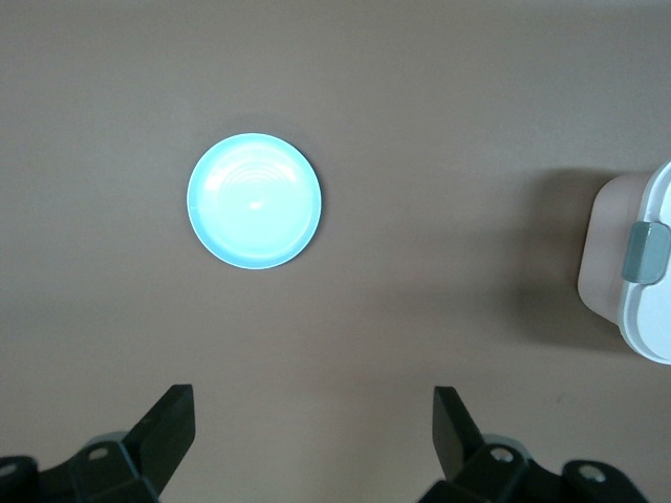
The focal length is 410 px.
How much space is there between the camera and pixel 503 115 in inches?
21.77

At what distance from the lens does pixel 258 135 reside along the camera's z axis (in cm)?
54.9

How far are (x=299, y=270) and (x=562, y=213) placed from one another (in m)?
0.38

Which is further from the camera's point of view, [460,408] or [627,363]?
[627,363]

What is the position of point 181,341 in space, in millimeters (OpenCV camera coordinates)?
(-236, 128, 609)

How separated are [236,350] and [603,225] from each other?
0.53 meters

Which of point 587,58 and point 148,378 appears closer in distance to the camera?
point 587,58

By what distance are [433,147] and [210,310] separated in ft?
1.31

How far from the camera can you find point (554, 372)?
60.3cm

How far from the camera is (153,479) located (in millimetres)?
122

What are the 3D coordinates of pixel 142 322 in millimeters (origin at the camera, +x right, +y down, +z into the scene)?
(-295, 99, 605)

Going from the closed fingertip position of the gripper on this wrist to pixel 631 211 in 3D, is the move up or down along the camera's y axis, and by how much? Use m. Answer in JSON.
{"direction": "up", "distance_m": 0.113}

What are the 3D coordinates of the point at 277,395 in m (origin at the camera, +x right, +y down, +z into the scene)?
(-0.094, 0.213, 0.617)

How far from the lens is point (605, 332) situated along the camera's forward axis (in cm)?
59.2

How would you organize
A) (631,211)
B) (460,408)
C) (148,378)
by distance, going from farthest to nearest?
(148,378), (631,211), (460,408)

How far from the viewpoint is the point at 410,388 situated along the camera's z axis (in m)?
0.61

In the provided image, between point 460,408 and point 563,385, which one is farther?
point 563,385

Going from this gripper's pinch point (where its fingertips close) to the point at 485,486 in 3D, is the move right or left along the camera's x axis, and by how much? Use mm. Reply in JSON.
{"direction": "right", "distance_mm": 44}

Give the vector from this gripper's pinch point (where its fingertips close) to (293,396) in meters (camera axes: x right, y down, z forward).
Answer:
(-0.059, 0.152, 0.453)

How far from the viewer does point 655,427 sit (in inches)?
24.08

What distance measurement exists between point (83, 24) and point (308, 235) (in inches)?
16.47

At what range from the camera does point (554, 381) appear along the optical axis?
1.985ft

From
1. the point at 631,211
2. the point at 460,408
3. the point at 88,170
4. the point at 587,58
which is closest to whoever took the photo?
the point at 460,408

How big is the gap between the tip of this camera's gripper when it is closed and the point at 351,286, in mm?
429

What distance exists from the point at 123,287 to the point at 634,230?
0.66 meters

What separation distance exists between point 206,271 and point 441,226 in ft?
1.14

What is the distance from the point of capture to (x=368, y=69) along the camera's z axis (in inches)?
21.59
